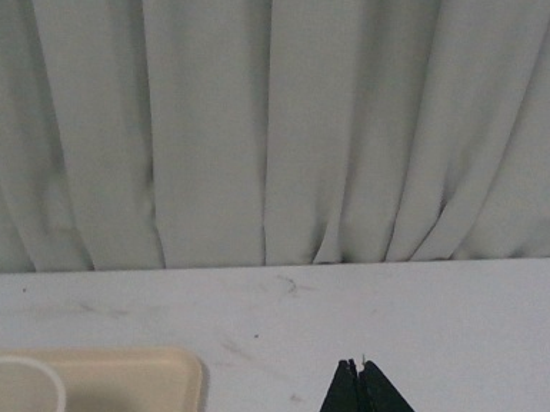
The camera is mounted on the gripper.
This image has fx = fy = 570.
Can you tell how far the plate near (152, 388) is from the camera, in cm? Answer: ~43.3 cm.
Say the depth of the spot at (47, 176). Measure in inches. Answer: ~19.7 in.
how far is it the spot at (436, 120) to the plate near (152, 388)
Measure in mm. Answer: ~309 mm.
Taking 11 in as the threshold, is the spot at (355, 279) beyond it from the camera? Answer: Yes.
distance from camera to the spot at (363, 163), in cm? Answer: ~49.6 cm.
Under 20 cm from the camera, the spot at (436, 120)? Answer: No.
